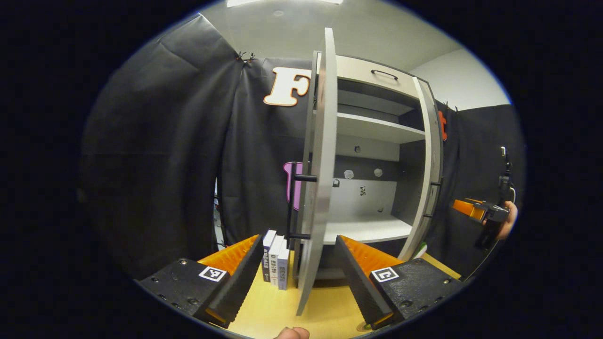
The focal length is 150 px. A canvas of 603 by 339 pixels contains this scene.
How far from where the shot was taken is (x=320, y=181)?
156 millimetres

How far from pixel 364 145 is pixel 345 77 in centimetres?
37.9

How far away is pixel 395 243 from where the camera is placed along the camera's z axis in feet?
1.80

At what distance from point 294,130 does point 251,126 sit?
0.734ft

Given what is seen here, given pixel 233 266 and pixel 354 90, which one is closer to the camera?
pixel 233 266

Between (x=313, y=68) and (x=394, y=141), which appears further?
(x=394, y=141)

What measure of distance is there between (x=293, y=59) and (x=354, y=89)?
0.54 meters

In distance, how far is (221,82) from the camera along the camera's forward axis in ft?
1.72

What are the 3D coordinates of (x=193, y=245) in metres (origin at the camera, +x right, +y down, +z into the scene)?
(-0.450, 0.350, 0.440)

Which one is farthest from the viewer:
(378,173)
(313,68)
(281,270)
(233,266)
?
(378,173)

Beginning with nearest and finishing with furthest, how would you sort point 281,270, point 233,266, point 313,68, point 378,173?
point 233,266
point 313,68
point 281,270
point 378,173

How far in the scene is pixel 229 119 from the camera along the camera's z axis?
2.202 feet

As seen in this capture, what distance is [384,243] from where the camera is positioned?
62.6cm

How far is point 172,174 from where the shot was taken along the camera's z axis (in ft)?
1.16

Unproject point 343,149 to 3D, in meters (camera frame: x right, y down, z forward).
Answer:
(0.197, -0.114, 0.665)

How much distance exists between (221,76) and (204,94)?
0.18m

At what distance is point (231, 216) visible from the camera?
715 millimetres

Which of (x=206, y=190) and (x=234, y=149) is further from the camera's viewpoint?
(x=234, y=149)

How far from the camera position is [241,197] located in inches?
29.09

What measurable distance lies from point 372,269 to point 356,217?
0.65 m

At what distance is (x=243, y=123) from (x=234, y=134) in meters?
0.08

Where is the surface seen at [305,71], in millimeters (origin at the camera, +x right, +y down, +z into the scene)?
(24, -649, 682)

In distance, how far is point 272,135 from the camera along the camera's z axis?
0.73 meters
